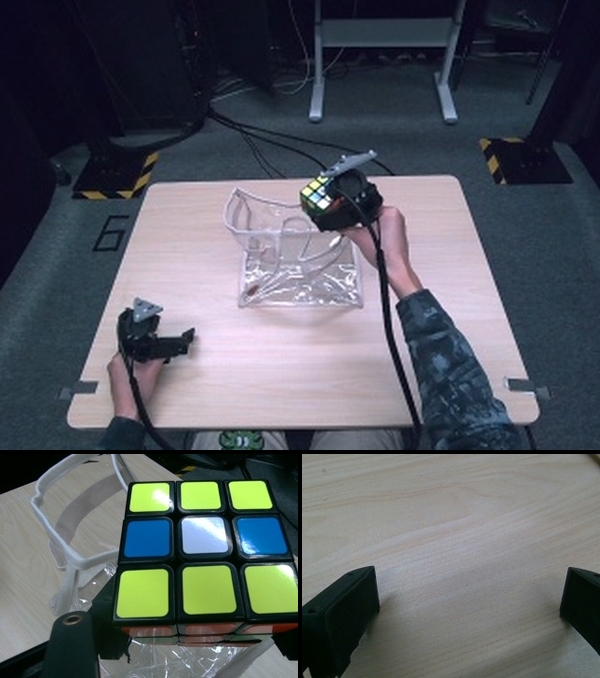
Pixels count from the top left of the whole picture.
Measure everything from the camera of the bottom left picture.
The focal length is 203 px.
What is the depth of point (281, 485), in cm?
163.0
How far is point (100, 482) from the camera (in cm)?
22.1
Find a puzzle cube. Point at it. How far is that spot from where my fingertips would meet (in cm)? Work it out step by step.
Where the fingertips would meet: at (195, 577), depth ~ 11.2 cm
Puzzle cube: at (205, 549), depth ~ 7.4 cm
Forward = object depth - fingertip depth = 7.4 - 11.2 = -3.8 cm
Right of the fingertips ~ 0.1 cm
Down from the fingertips ~ -1.2 cm
Distance = sqrt(forward**2 + right**2 + down**2) = sqrt((-3.8)**2 + 0.1**2 + (-1.2)**2) = 4.0 cm
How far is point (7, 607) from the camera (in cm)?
28.9
